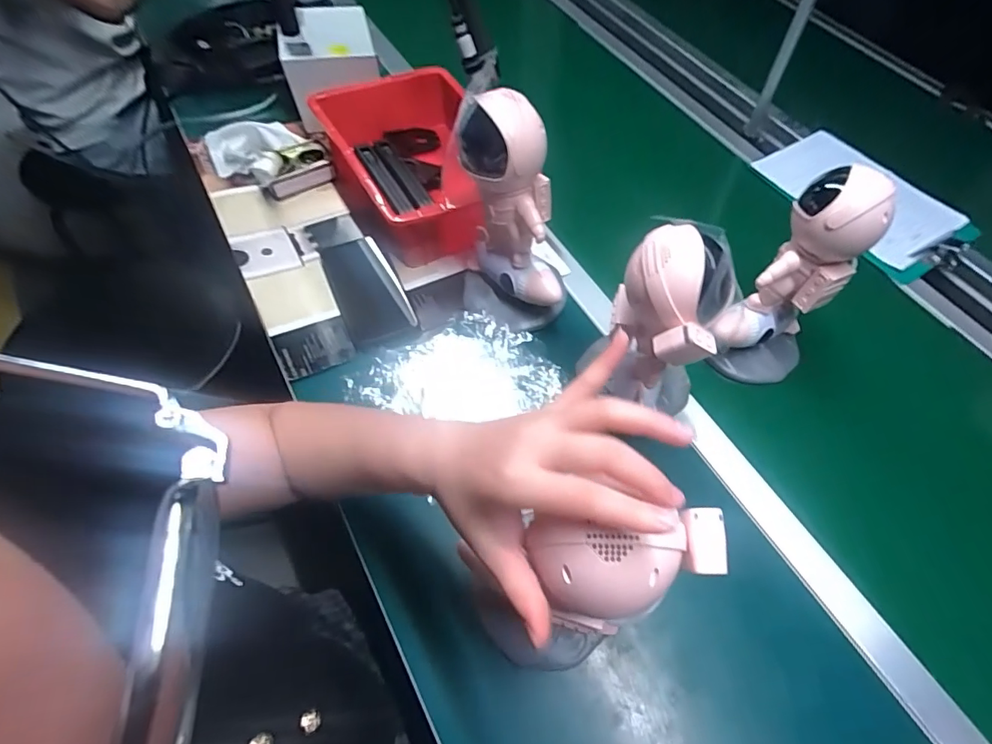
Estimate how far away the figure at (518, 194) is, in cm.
51.5
